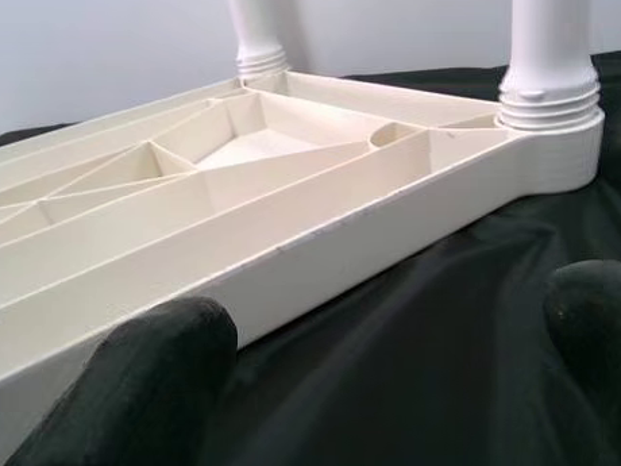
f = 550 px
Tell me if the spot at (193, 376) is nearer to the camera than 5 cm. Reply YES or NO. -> NO
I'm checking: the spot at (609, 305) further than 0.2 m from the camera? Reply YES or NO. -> NO
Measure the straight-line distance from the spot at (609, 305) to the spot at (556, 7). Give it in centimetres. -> 23.3 cm
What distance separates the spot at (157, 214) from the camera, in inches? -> 11.7 in
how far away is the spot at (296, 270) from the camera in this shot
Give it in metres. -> 0.227 m
